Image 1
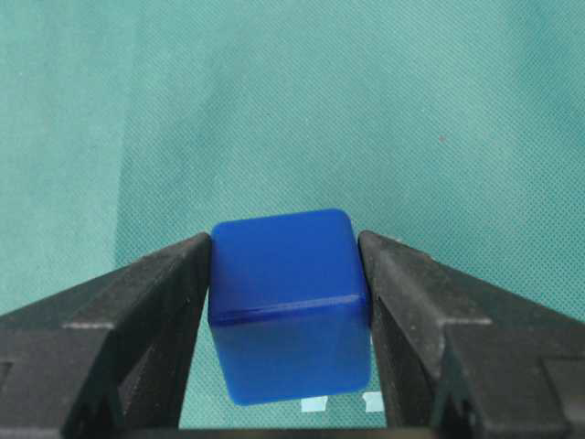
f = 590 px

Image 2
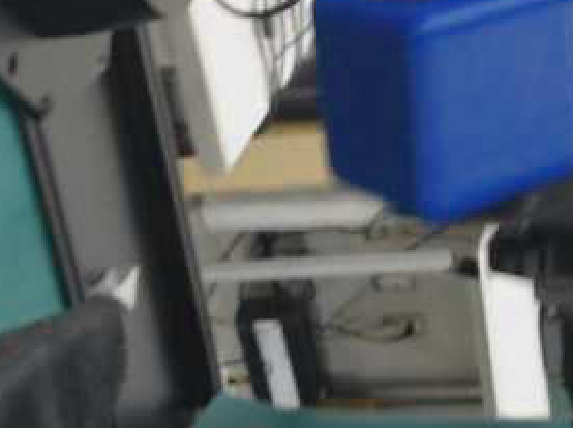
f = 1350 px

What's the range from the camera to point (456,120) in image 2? 257 mm
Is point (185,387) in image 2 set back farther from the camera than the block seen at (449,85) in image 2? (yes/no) yes
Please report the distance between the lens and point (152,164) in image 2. 835 mm
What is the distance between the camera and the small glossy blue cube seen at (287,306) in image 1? 136 mm
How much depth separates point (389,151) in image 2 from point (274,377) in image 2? 1849 mm
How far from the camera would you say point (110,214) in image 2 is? 796 mm
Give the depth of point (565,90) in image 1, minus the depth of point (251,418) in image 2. -646 mm
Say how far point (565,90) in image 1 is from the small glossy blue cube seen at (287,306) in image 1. 159 mm
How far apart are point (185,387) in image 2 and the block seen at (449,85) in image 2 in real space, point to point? 652 mm
